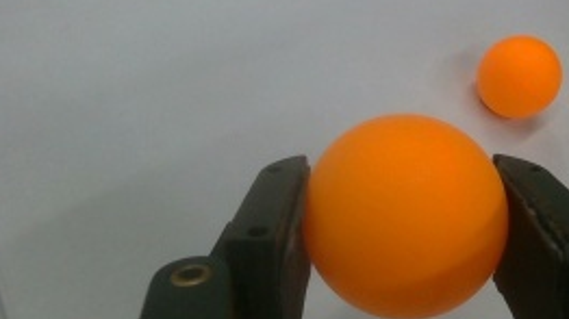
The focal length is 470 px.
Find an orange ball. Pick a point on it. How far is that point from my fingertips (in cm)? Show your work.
Where the fingertips would meet: at (394, 196), depth ~ 11.4 cm
Orange ball: at (407, 200), depth ~ 7.4 cm
Forward = object depth - fingertip depth = 7.4 - 11.4 = -4.0 cm
Right of the fingertips ~ -0.1 cm
Down from the fingertips ~ -0.2 cm
Distance = sqrt(forward**2 + right**2 + down**2) = sqrt((-4.0)**2 + (-0.1)**2 + (-0.2)**2) = 4.0 cm
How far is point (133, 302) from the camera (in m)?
0.15
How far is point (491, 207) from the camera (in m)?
0.08
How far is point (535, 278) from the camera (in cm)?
7.7
